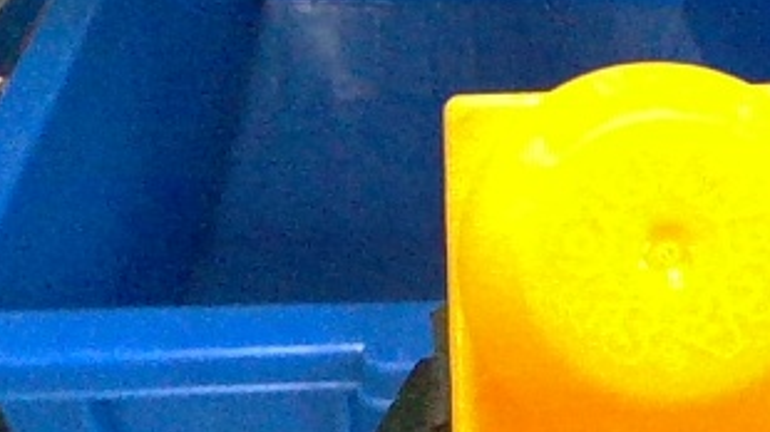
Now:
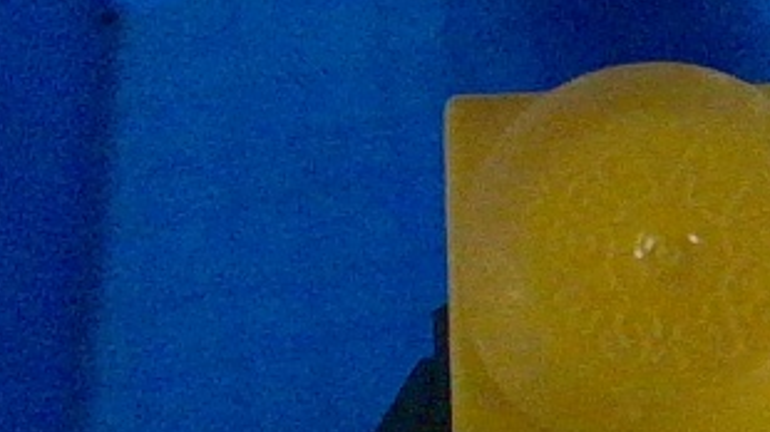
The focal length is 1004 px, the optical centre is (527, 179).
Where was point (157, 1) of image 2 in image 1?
[282, 1]
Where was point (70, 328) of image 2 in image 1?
[210, 134]
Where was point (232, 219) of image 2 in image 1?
[315, 111]
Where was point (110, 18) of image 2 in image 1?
out of view
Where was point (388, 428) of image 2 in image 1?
on the gripper
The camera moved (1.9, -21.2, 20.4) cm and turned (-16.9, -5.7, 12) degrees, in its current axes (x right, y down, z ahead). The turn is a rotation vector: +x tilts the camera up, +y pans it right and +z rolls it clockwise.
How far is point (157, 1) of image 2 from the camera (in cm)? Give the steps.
Match in image 1: (282, 1)
Lens distortion: small
Corrected for the turn = (282, 1) rotated by (16.9, 5.7, -12) degrees = (302, -270)
Disparity in y = -270 - 1 = -271 px
Pixels from centre = -270 - 179 = -449 px
Depth = (focal length · move down - pixels from centre · move ahead) / disparity = (1004 · (-21.2) - (-449) · 20.4) / (-271) = (-21284.8 - (-9159.6)) / (-271) = -12125.2 / (-271) = 44.7 cm
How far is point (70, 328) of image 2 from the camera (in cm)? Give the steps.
Match in image 1: (210, 134)
Lens distortion: small
Corrected for the turn = (210, 134) rotated by (16.9, 5.7, -12) degrees = (270, -108)
Disparity in y = -108 - 328 = -436 px
Pixels from centre = -108 - 179 = -287 px
Depth = (focal length · move down - pixels from centre · move ahead) / disparity = (1004 · (-21.2) - (-287) · 20.4) / (-436) = (-21284.8 - (-5854.8)) / (-436) = -15430 / (-436) = 35.4 cm
